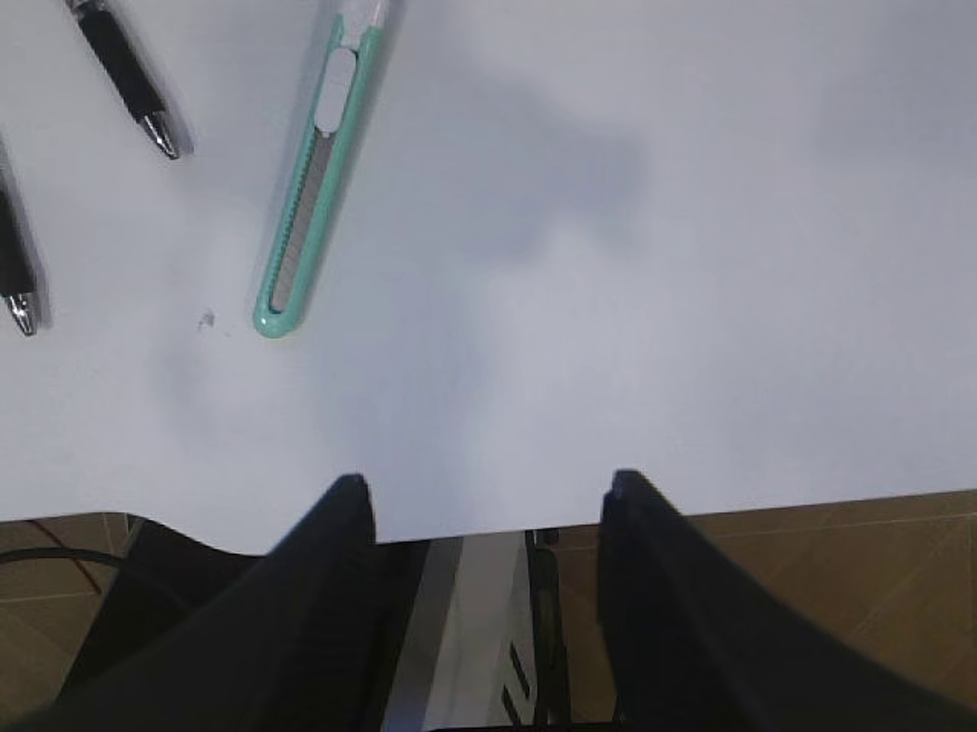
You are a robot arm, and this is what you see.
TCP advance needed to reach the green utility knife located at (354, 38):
17.5 cm
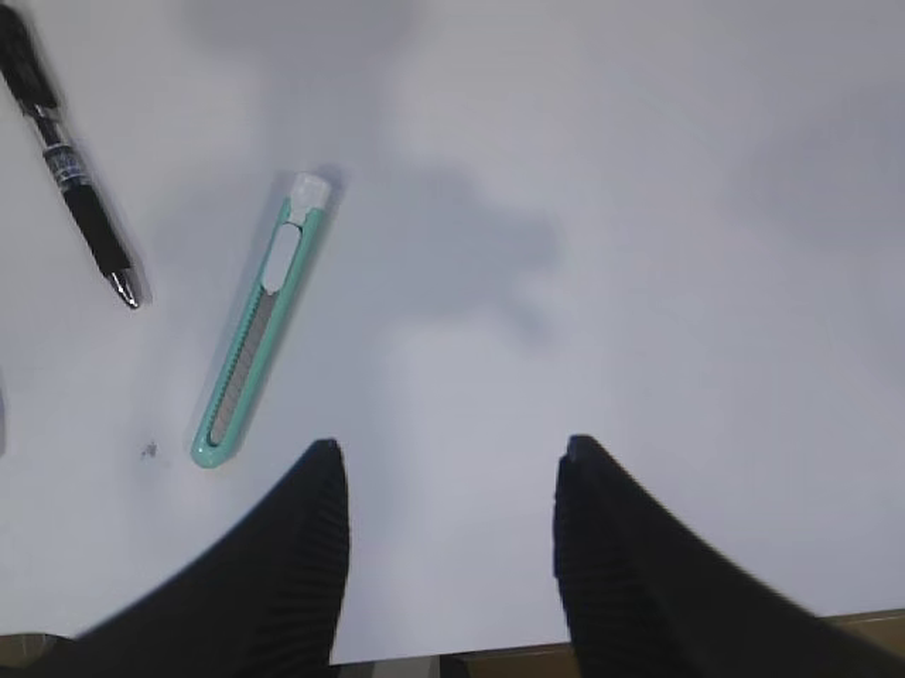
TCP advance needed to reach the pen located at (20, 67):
20.5 cm
